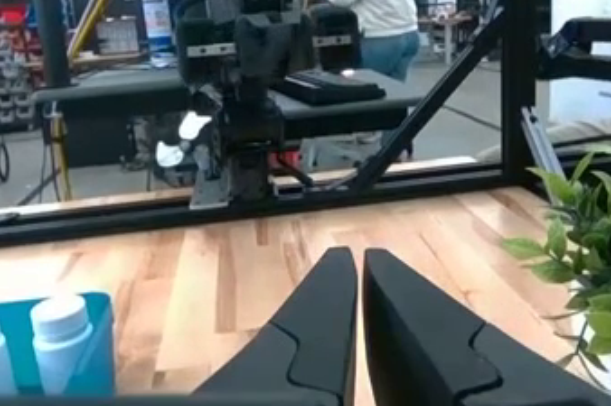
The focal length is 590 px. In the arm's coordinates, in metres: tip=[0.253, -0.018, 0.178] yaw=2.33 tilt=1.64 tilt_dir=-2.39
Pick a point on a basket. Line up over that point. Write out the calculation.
Basket: pixel (91, 365)
Going straight down, the gripper lands: below the image
Error right in the image ≈ -0.168 m
Error up in the image ≈ 0.241 m
Image right, in the arm's axes = (cos(yaw), sin(yaw)) = (cos(2.33), sin(2.33)) = (-0.688, 0.725)
Image up, in the arm's axes = (-sin(yaw), cos(yaw)) = (-0.725, -0.688)
Move = error right · image right + error up · image up = -0.168 · (-0.688, 0.725) + 0.241 · (-0.725, -0.688) = (-0.059, -0.288) m
Target = tip + move = (0.253, -0.018) + (-0.059, -0.288) = (0.194, -0.306) m
Distance to move = √((-0.059)² + (-0.288)²) = 0.294 m
Lined up already (within 0.02 m)? 0.294 ≥ 0.02, so no
